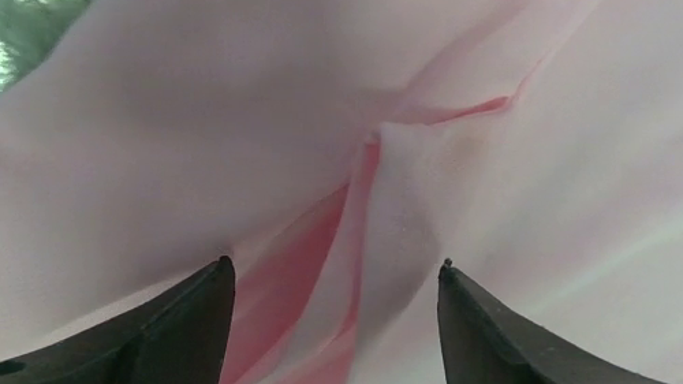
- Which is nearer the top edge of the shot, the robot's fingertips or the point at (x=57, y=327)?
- The robot's fingertips
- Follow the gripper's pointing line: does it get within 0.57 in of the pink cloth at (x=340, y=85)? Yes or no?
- No
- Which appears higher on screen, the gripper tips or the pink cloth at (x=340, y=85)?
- The pink cloth at (x=340, y=85)
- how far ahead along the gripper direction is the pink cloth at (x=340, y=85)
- Approx. 4.6 cm
